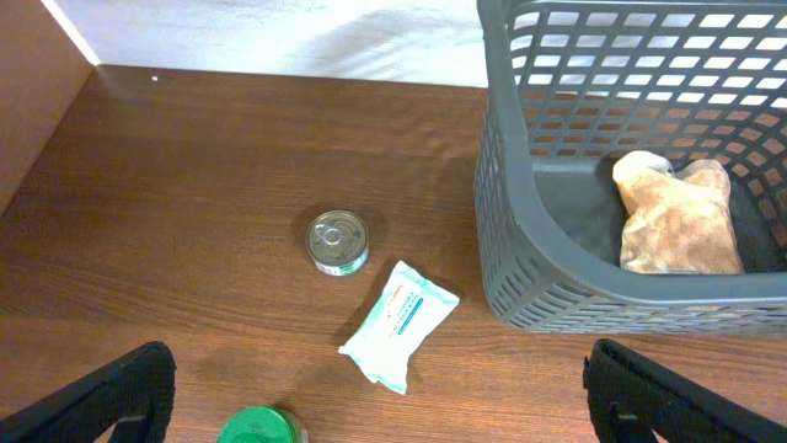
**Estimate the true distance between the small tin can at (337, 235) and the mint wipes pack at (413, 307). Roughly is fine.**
125 millimeters

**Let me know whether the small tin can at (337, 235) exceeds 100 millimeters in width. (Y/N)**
N

